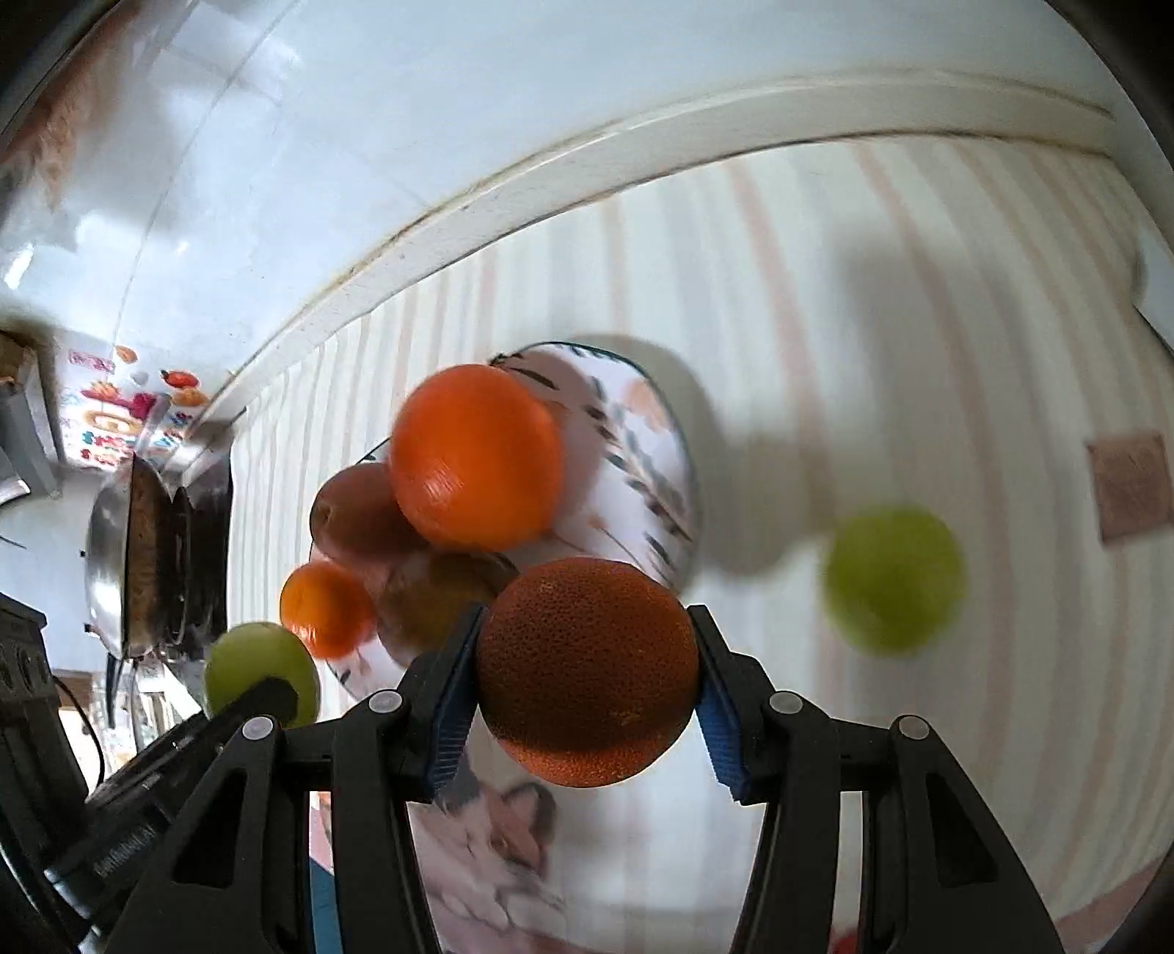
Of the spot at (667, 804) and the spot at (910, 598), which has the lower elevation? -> the spot at (667, 804)
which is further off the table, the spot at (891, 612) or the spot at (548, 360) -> the spot at (891, 612)
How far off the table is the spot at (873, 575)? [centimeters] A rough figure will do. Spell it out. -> five centimetres
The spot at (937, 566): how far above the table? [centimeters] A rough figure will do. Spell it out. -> five centimetres
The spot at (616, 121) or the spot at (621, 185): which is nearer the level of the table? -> the spot at (621, 185)
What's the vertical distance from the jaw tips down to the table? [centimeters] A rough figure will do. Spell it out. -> seven centimetres
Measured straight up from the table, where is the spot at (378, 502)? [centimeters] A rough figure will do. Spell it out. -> five centimetres
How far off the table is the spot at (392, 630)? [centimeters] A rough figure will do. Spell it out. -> six centimetres
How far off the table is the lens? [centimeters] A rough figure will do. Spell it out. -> nineteen centimetres
